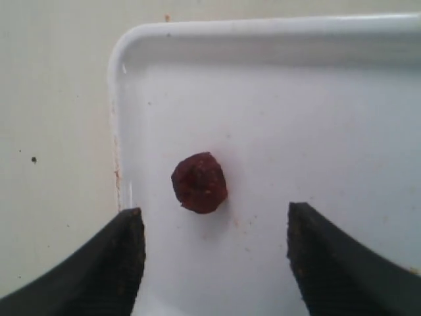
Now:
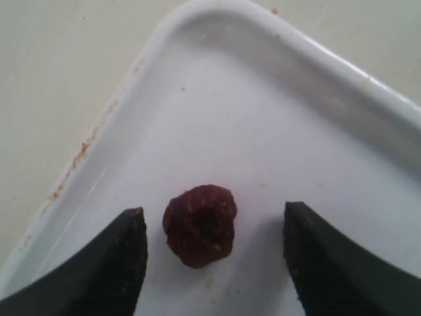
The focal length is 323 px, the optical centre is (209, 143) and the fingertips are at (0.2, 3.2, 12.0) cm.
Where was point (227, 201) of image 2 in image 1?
[204, 159]
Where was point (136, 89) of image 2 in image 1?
[120, 121]
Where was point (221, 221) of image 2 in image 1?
[200, 175]
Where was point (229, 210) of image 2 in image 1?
[208, 164]
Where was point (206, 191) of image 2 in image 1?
[186, 161]
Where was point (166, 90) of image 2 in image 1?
[140, 111]
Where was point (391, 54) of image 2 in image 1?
out of view
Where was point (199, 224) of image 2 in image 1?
[191, 183]
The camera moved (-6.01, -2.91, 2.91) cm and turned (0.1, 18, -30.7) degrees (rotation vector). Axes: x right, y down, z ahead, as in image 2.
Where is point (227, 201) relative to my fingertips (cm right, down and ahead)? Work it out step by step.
Same point in image 1: (204, 159)
Lens distortion: small
Without the rotation = (204, 159) rotated by (-0.1, -18, 30.7) degrees = (95, 128)
Parallax in x = 95 − 227 = -132 px
Pixels from centre = 95 − 209 = -114 px
Depth = (focal length × move right − pixels from centre × move ahead) ÷ parallax = (323 × (-6.01) − (-114) × 2.91) ÷ (-132) = (-1941.23 − (-331.74)) ÷ (-132) = -1609.49 ÷ (-132) = 12.2 cm
Right of the camera = (x − centre x) × depth ÷ focal length = (227 − 209) × 12.2 ÷ 323 = 0.7 cm
Down from the camera = (y − centre y) × depth ÷ focal length = (201 − 143) × 12.2 ÷ 323 = 2.2 cm
From the fingertips = (right, down, depth) − fingertips = (0.7, 2.2, 12.2) − (0.2, 3.2, 12.0) = (0.5, -1.0, 0.2) cm
Between the fingers? maybe
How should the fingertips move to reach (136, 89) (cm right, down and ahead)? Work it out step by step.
Same point in image 1: (120, 121)
Lens distortion: small
Without the rotation = (120, 121) rotated by (-0.1, -18, 30.7) degrees = (30, 41)
Parallax in x = 30 − 136 = -106 px
Pixels from centre = 30 − 209 = -179 px
Depth = (focal length × move right − pixels from centre × move ahead) ÷ parallax = (323 × (-6.01) − (-179) × 2.91) ÷ (-106) = (-1941.23 − (-520.89)) ÷ (-106) = -1420.34 ÷ (-106) = 13.4 cm
Right of the camera = (x − centre x) × depth ÷ focal length = (136 − 209) × 13.4 ÷ 323 = -3.0 cm
Down from the camera = (y − centre y) × depth ÷ focal length = (89 − 143) × 13.4 ÷ 323 = -2.2 cm
From the fingertips = (right, down, depth) − fingertips = (-3.0, -2.2, 13.4) − (0.2, 3.2, 12.0) = (-3.2, -5.4, 1.4) cm
Between the fingers? no
